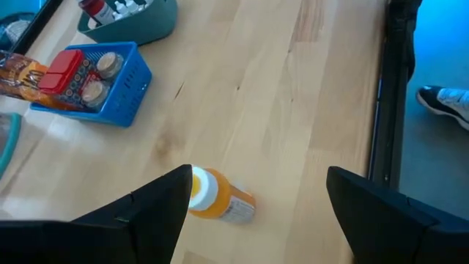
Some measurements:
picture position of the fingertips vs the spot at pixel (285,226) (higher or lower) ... higher
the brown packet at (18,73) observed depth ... 32 cm
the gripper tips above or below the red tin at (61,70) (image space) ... below
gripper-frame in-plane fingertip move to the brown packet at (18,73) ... 31 cm left; 2 cm up
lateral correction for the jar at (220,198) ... left
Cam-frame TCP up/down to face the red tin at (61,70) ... up
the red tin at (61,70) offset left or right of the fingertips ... 23 cm left
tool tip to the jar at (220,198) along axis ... 4 cm
